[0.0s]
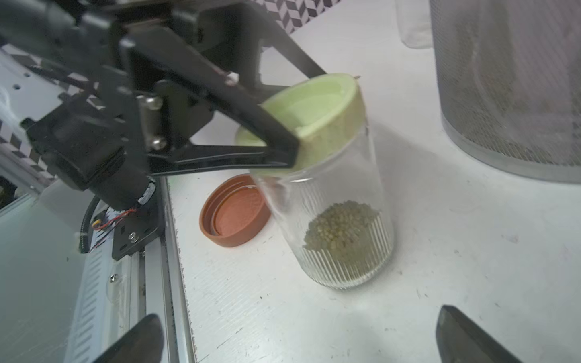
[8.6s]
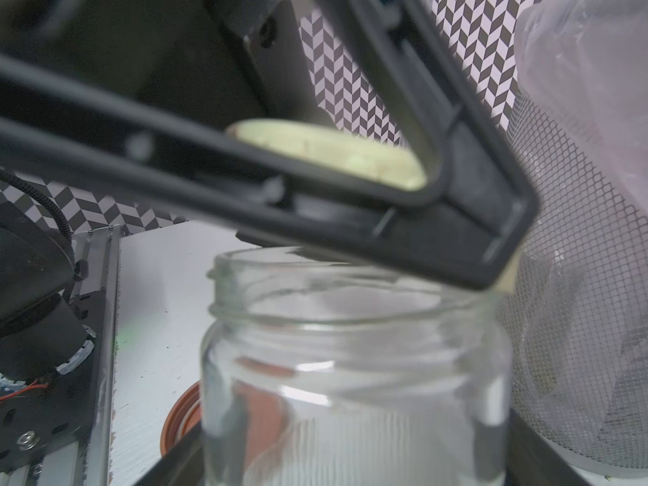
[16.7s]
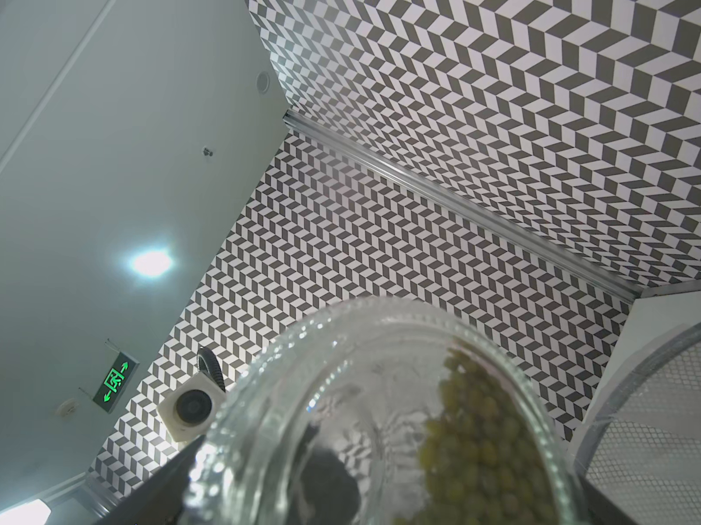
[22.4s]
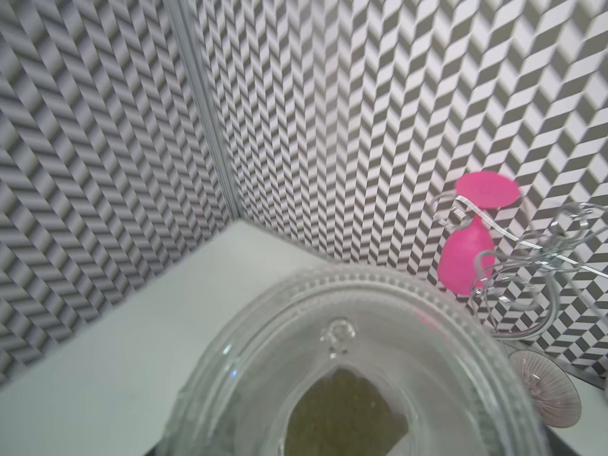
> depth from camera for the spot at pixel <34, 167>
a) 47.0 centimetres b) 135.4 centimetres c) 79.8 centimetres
a)
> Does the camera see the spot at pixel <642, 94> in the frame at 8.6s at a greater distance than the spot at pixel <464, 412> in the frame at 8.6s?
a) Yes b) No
a)
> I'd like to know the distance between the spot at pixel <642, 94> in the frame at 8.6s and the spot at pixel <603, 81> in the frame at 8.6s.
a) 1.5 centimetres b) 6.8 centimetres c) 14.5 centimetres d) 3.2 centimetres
a)
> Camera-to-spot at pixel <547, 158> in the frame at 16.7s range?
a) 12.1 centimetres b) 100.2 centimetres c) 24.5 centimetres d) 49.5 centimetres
d)
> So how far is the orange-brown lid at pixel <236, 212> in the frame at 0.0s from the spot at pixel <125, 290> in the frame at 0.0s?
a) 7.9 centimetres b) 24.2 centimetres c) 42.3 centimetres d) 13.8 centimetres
d)
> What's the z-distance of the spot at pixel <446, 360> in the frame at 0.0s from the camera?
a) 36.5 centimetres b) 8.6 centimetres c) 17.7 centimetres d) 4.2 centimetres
b)
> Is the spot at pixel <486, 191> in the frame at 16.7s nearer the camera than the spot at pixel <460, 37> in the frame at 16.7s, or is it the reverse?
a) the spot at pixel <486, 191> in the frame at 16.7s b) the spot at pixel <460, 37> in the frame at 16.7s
b)
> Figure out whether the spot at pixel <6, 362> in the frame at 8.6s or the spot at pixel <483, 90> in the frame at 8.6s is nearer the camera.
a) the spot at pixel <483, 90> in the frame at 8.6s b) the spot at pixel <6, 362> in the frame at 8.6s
b)
